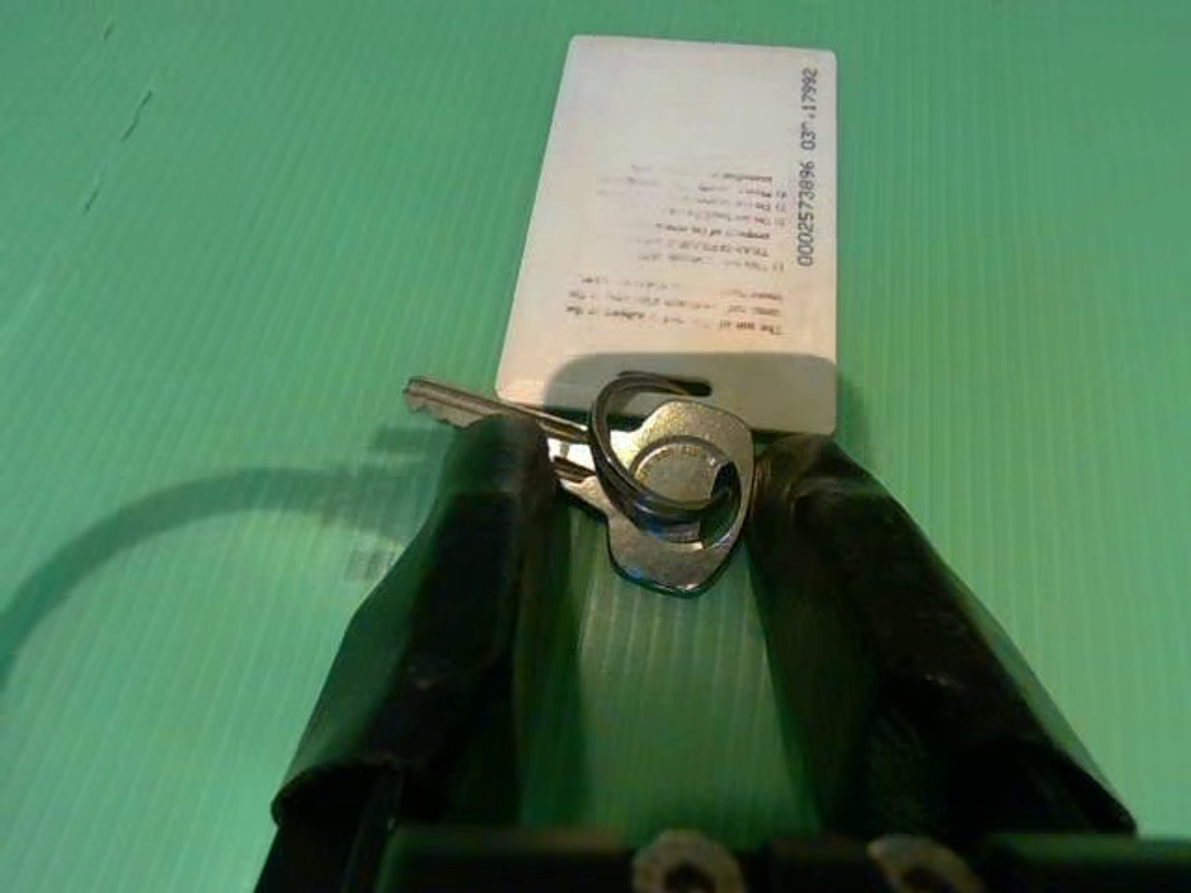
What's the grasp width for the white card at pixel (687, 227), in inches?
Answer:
Maybe 2.0 inches.
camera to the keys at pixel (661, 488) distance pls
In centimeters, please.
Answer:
Its depth is about 10.1 centimeters.
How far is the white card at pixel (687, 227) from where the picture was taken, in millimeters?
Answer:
Somewhere near 120 millimeters.
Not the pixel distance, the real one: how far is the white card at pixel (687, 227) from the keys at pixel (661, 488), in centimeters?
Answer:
About 4.5 centimeters.
